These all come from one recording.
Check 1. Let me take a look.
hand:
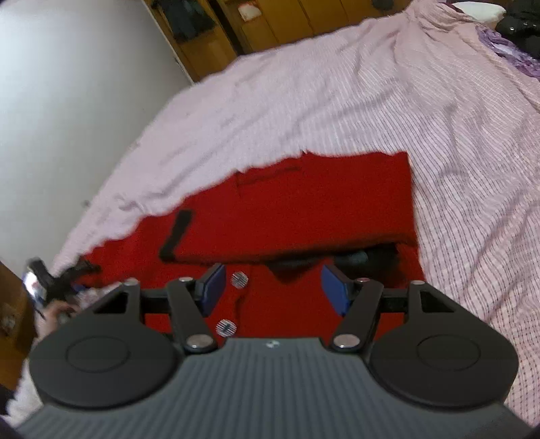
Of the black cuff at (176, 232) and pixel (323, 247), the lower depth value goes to pixel (323, 247).
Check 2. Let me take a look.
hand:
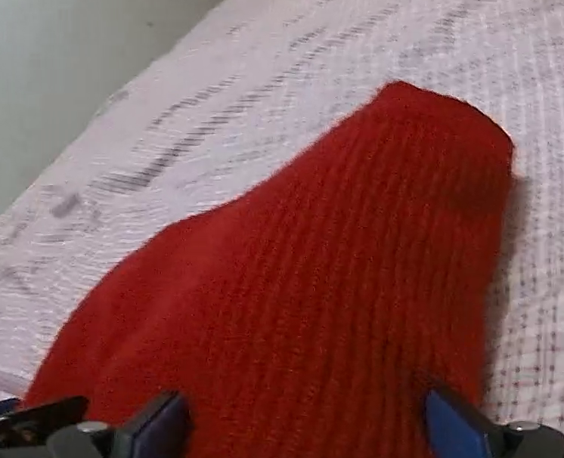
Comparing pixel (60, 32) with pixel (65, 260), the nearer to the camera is pixel (65, 260).
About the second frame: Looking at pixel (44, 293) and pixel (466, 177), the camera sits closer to pixel (466, 177).
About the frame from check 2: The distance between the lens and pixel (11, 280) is 69.0 cm.
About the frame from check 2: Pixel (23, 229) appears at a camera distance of 84.4 cm.
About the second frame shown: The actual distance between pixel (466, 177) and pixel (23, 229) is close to 78.5 cm.
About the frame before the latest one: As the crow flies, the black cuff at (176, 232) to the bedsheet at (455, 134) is 50.9 cm.
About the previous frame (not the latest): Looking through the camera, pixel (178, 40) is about 248.7 cm away.
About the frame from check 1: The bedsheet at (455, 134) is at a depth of 31.7 cm.
